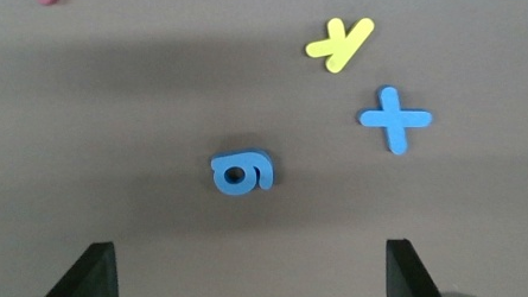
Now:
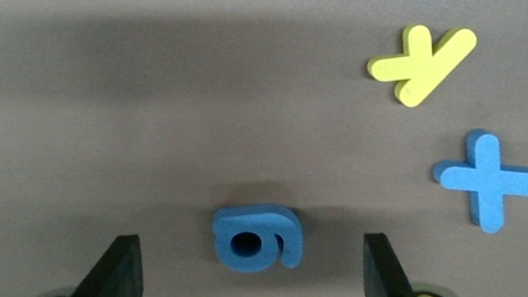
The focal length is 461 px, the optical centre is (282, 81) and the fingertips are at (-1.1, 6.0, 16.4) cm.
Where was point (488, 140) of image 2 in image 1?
[389, 91]
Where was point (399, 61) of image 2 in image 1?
[324, 43]
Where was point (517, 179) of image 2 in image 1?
[413, 116]
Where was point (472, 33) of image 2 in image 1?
[370, 21]
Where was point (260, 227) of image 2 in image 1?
[243, 163]
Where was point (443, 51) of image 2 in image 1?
[352, 34]
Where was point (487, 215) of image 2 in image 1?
[395, 142]
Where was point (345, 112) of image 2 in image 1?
[293, 80]
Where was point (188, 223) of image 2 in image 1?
[194, 166]
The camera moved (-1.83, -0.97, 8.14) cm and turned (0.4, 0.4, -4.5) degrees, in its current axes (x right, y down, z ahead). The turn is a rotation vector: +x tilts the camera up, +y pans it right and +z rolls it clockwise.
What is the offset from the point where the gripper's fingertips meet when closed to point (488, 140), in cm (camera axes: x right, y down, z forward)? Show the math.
Match in image 1: (389, 91)
Lens distortion: small
With the camera's turn undone = (389, 91) rotated by (-0.4, -0.4, 4.5) degrees = (384, 102)
Disparity in x = 384 − 488 = -104 px
Pixels from centre = 384 − 282 = 102 px
Depth = (focal length × move right − pixels from centre × move ahead) ÷ disparity = (461 × (-1.83) − 102 × 8.14) ÷ (-104) = (-843.63 − 830.28) ÷ (-104) = -1673.91 ÷ (-104) = 16.1 cm
Right of the camera = (x − centre x) × depth ÷ focal length = (488 − 282) × 16.1 ÷ 461 = 7.2 cm
Down from the camera = (y − centre y) × depth ÷ focal length = (140 − 81) × 16.1 ÷ 461 = 2.1 cm
Offset = (right, down, depth) − fingertips = (7.2, 2.1, 16.1) − (-1.1, 6.0, 16.4) = (8.3, -3.9, -0.3) cm
If I closed now, would that point be between the fingertips? no
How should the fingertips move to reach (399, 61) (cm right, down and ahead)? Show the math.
Match in image 1: (324, 43)
Lens distortion: small
With the camera's turn undone = (324, 43) rotated by (-0.4, -0.4, 4.5) degrees = (323, 50)
Disparity in x = 323 − 399 = -76 px
Pixels from centre = 323 − 282 = 41 px
Depth = (focal length × move right − pixels from centre × move ahead) ÷ disparity = (461 × (-1.83) − 41 × 8.14) ÷ (-76) = (-843.63 − 333.74) ÷ (-76) = -1177.37 ÷ (-76) = 15.5 cm
Right of the camera = (x − centre x) × depth ÷ focal length = (399 − 282) × 15.5 ÷ 461 = 3.9 cm
Down from the camera = (y − centre y) × depth ÷ focal length = (61 − 81) × 15.5 ÷ 461 = -0.7 cm
Offset = (right, down, depth) − fingertips = (3.9, -0.7, 15.5) − (-1.1, 6.0, 16.4) = (5.0, -6.7, -0.9) cm
If I closed now, would that point be between the fingertips? no
